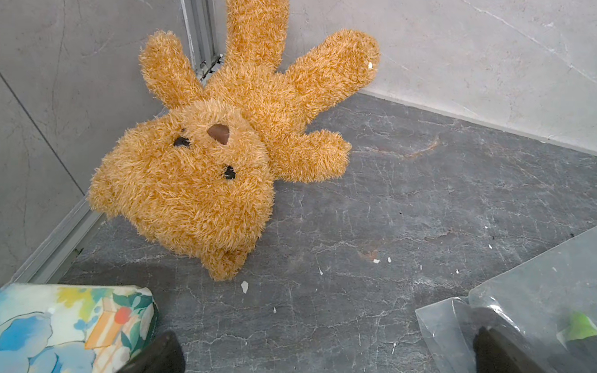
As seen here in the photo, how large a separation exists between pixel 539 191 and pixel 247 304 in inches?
15.46

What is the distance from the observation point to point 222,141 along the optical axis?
9.83 inches

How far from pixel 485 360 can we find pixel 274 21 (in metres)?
0.360

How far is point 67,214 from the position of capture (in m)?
0.347

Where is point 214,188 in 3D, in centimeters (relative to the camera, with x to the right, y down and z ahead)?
(-6.6, 0.2, 24.9)

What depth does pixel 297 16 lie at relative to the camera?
461mm

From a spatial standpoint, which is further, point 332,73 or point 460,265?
point 332,73

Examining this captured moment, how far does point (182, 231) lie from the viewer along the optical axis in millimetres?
245

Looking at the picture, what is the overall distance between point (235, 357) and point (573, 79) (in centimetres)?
55.7

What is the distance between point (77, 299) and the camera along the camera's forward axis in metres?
0.210

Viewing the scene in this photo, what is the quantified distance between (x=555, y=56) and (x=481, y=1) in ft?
0.439

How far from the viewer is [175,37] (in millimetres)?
312

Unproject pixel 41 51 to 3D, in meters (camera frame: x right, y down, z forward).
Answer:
(-0.230, -0.114, 0.295)

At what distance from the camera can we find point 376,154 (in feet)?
1.284

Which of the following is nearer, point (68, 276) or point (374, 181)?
point (68, 276)

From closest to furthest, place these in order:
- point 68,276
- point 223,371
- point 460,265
1. point 223,371
2. point 68,276
3. point 460,265

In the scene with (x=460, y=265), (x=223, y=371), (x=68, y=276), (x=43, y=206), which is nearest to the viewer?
(x=223, y=371)

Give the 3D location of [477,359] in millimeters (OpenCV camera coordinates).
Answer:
(59, 53, 92)

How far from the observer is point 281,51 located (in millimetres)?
363

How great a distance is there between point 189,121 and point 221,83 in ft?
0.272

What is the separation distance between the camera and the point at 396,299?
0.274 metres

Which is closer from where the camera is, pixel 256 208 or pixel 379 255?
pixel 256 208

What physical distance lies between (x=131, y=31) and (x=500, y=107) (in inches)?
21.35
